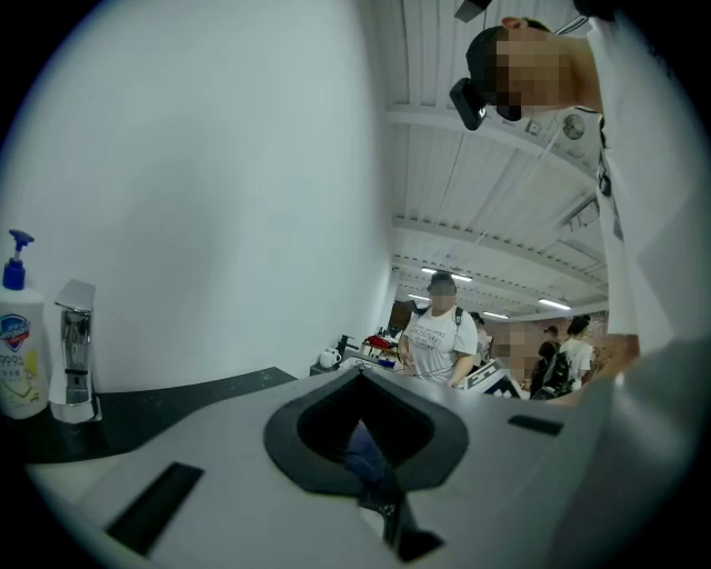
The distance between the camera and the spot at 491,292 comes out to 4.448 meters.
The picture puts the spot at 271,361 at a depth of 0.547 meters.
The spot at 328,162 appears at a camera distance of 0.618 meters.
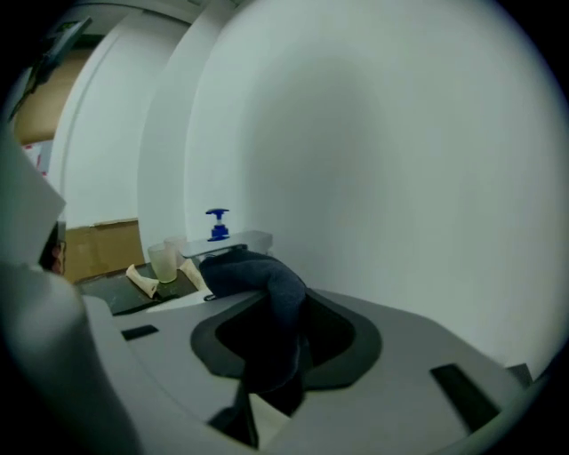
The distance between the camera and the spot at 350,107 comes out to 0.129 meters.
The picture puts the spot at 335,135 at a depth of 0.148 meters.
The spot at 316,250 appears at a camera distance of 0.186 meters.
